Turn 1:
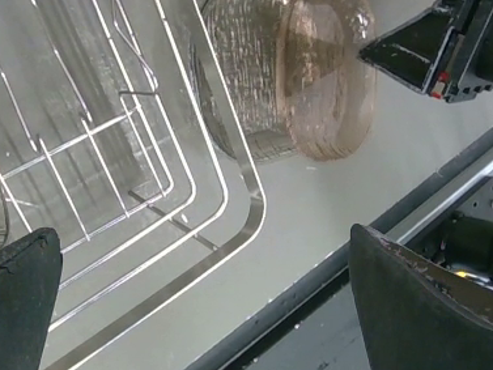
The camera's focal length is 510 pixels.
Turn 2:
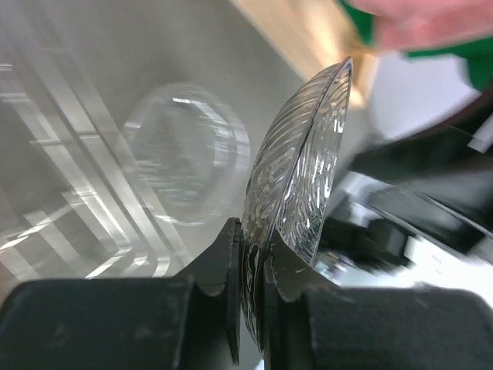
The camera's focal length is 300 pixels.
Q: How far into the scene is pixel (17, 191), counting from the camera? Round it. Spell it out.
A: Twenty-four centimetres.
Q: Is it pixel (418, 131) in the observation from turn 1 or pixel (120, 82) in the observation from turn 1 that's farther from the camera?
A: Pixel (418, 131) in the observation from turn 1.
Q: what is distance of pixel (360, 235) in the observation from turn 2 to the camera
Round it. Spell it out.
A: Fifty centimetres.
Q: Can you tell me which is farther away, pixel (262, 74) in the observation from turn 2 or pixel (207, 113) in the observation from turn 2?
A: Pixel (262, 74) in the observation from turn 2.
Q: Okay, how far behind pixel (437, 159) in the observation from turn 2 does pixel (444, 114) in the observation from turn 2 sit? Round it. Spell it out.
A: Forty centimetres.
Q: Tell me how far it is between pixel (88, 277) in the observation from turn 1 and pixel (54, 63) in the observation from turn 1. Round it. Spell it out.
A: Fifteen centimetres.
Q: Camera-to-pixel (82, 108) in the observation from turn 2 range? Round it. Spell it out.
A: Twenty-seven centimetres.
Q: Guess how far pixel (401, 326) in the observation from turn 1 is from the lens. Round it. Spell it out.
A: Eleven centimetres.
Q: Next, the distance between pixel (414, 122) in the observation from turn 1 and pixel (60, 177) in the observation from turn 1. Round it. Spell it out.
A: Thirty-eight centimetres.
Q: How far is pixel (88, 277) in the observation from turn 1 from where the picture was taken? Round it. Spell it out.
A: Thirty-six centimetres.
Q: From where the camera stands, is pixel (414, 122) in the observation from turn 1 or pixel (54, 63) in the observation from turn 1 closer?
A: Pixel (54, 63) in the observation from turn 1.
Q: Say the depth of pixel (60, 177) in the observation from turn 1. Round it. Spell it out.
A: Thirty-four centimetres.
